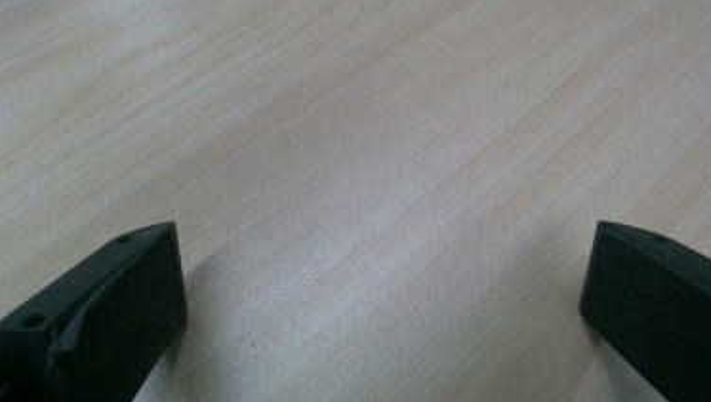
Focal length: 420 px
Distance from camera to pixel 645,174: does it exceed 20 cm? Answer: nope
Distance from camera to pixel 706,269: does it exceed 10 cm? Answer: nope
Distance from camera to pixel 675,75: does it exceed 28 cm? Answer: nope
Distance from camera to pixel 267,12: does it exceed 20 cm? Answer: nope
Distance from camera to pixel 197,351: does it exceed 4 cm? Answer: yep
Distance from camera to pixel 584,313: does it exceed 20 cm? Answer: nope
